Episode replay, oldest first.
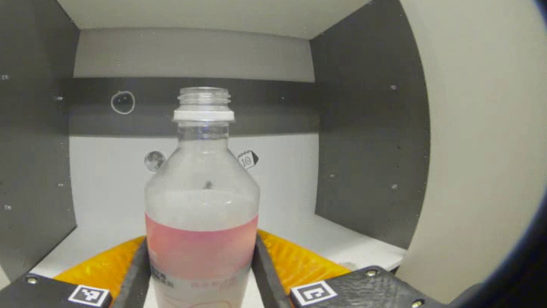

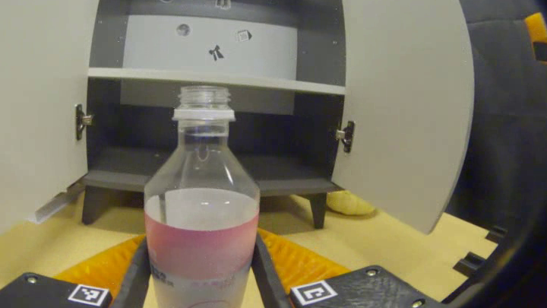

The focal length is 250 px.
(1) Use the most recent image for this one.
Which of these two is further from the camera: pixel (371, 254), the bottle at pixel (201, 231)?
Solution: I think pixel (371, 254).
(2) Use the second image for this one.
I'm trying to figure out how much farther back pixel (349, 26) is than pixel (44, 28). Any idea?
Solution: Something like 27.0 cm.
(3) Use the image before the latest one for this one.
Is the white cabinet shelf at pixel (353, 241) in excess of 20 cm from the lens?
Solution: yep
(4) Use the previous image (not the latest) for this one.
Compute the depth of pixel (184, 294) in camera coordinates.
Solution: The camera is 11.6 cm from pixel (184, 294).
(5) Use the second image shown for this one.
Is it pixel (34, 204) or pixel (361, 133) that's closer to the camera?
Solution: pixel (34, 204)
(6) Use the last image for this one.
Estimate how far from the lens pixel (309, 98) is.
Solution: Its depth is about 58.9 cm.
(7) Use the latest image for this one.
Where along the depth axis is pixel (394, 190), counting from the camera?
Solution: Looks like 33.8 cm.
